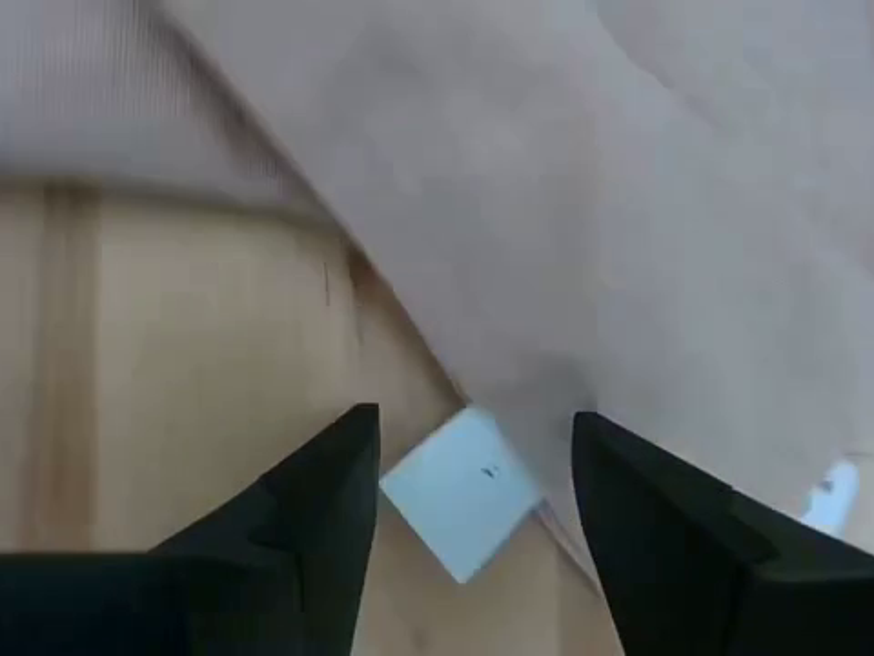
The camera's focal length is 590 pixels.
Can I get the width of the white label? Tell me briefly. About 25 mm.
Quick one: depth of the white label? Tell me briefly. Approximately 115 mm.
